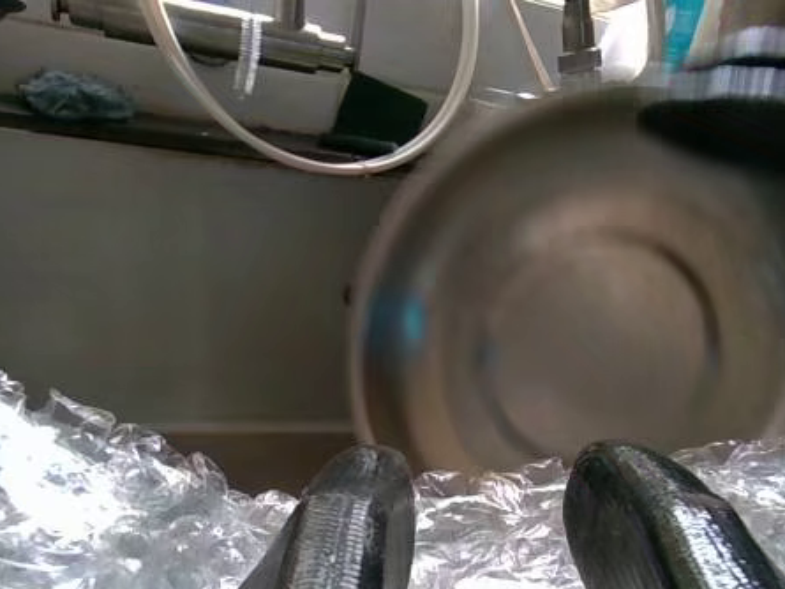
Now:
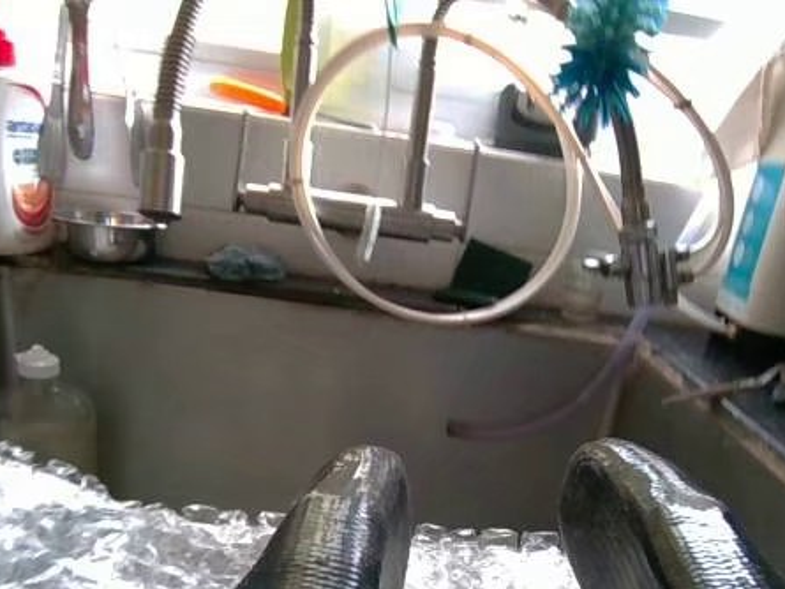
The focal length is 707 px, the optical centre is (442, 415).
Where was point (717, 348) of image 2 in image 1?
hidden
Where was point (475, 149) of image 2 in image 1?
out of view
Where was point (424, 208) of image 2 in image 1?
[307, 29]
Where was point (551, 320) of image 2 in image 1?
[453, 167]
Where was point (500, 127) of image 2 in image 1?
out of view
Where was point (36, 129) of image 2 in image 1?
out of view
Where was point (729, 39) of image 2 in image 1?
out of view
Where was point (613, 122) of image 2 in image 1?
out of view
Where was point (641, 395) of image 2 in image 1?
hidden
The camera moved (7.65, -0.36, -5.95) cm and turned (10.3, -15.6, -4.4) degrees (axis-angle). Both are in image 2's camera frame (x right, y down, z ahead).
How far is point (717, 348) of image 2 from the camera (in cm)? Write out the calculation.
In image 1: hidden, so can't triangulate
Depth ≈ 56.9 cm
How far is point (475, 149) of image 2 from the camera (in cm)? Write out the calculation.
In image 1: out of view, so can't triangulate
Depth ≈ 58.6 cm
